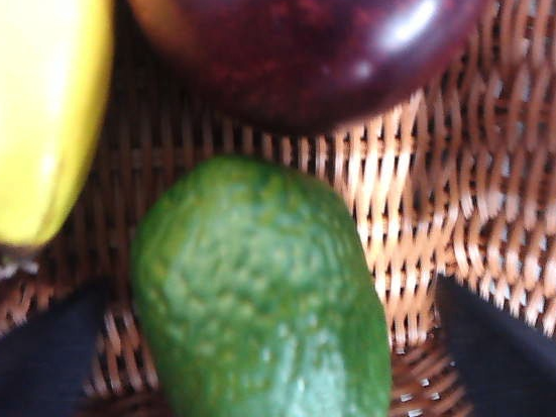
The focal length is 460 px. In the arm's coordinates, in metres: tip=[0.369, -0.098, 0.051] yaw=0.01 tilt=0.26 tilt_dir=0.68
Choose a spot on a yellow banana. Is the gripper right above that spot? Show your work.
Yellow banana: at (22, 84)
Spot straight below the gripper: (275, 285)
Gap right in the image ≈ -0.051 m
Gap up in the image ≈ 0.053 m
Image right, in the arm's axes = (cos(yaw), sin(yaw)) = (cos(0.01), sin(0.01)) = (1.000, 0.010)
Image up, in the arm's axes = (-sin(yaw), cos(yaw)) = (-0.010, 1.000)
Move = gap right × image right + gap up × image up = -0.051 × (1.000, 0.010) + 0.053 × (-0.010, 1.000) = (-0.052, 0.052) m
Target = tip + move = (0.369, -0.098) + (-0.052, 0.052) = (0.317, -0.046) m
Length of the move = √((-0.052)² + 0.052²) = 0.074 m
Lined up (within 0.02 m)? 0.074 ≥ 0.02, so no
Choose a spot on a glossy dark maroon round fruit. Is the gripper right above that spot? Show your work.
Glossy dark maroon round fruit: at (316, 23)
Spot straight below the gripper: (275, 285)
Gap right in the image ≈ -0.001 m
Gap up in the image ≈ 0.062 m
Image right, in the arm's axes = (cos(yaw), sin(yaw)) = (cos(0.01), sin(0.01)) = (1.000, 0.010)
Image up, in the arm's axes = (-sin(yaw), cos(yaw)) = (-0.010, 1.000)
Move = gap right × image right + gap up × image up = -0.001 × (1.000, 0.010) + 0.062 × (-0.010, 1.000) = (-0.002, 0.062) m
Target = tip + move = (0.369, -0.098) + (-0.002, 0.062) = (0.367, -0.036) m
Length of the move = √((-0.002)² + 0.062²) = 0.062 m
Lined up (within 0.02 m)? 0.062 ≥ 0.02, so no
